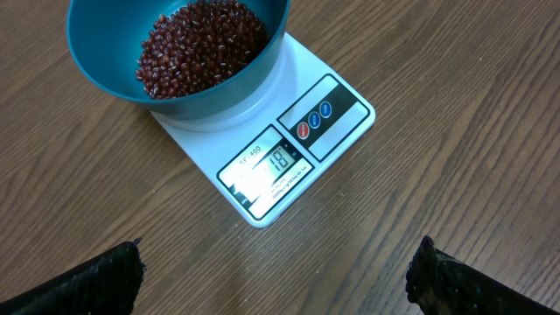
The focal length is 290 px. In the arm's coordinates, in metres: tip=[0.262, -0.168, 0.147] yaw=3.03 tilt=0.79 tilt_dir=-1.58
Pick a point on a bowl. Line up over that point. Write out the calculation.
Bowl: pixel (109, 24)
Going straight down, the gripper lands at: (298, 255)
Gap right in the image: about -0.153 m
Gap up in the image: about 0.184 m
Image right, in the arm's axes = (cos(yaw), sin(yaw)) = (cos(3.03), sin(3.03)) = (-0.994, 0.111)
Image up, in the arm's axes = (-sin(yaw), cos(yaw)) = (-0.111, -0.994)
Move = gap right * image right + gap up * image up = -0.153 * (-0.994, 0.111) + 0.184 * (-0.111, -0.994) = (0.132, -0.200) m
New position = tip + move = (0.262, -0.168) + (0.132, -0.200) = (0.394, -0.368) m
Length of the move = sqrt(0.132^2 + (-0.200)^2) = 0.240 m
Already lined up (within 0.02 m)? 0.240 >= 0.02, so no
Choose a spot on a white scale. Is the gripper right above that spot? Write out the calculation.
White scale: pixel (263, 148)
Going straight down, the gripper lands at: (298, 255)
Gap right in the image: about -0.028 m
Gap up in the image: about 0.090 m
Image right, in the arm's axes = (cos(yaw), sin(yaw)) = (cos(3.03), sin(3.03)) = (-0.994, 0.111)
Image up, in the arm's axes = (-sin(yaw), cos(yaw)) = (-0.111, -0.994)
Move = gap right * image right + gap up * image up = -0.028 * (-0.994, 0.111) + 0.090 * (-0.111, -0.994) = (0.018, -0.093) m
New position = tip + move = (0.262, -0.168) + (0.018, -0.093) = (0.280, -0.261) m
Length of the move = sqrt(0.018^2 + (-0.093)^2) = 0.095 m
Lined up (within 0.02 m)? 0.095 >= 0.02, so no
